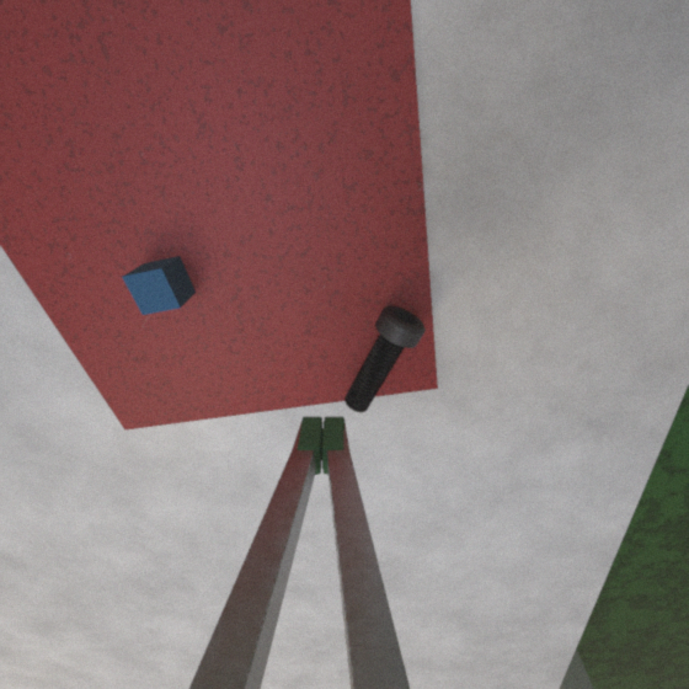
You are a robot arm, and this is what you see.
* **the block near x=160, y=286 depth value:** 17 centimeters
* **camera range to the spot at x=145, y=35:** 14 centimeters
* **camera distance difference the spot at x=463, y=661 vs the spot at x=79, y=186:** 27 centimeters
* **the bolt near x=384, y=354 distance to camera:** 19 centimeters
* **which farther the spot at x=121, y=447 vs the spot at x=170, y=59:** the spot at x=121, y=447
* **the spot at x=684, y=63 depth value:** 14 centimeters
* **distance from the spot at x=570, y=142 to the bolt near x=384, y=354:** 13 centimeters
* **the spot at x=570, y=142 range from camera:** 15 centimeters
